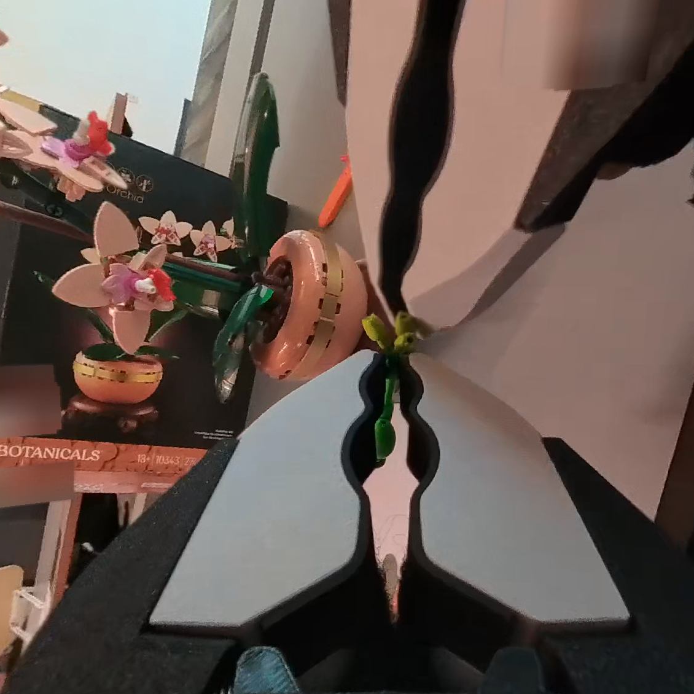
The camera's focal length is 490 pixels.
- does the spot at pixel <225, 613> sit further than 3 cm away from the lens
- Yes.
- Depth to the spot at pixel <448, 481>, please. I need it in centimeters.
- 8.2 cm.
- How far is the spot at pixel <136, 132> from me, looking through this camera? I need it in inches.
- 179.5 in.
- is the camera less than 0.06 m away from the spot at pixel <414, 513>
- No.
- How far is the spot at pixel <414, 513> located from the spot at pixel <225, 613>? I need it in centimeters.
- 3.1 cm.
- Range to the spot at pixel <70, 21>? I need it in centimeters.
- 425.9 cm.
